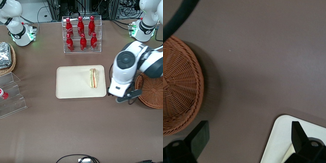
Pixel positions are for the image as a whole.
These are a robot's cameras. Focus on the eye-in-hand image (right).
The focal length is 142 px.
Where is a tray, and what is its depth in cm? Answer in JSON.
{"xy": [279, 140], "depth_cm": 41.1}
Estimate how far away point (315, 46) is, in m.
0.383
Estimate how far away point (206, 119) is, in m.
0.435
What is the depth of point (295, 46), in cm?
38.8
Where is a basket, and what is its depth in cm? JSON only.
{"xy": [170, 94], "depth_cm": 42.1}
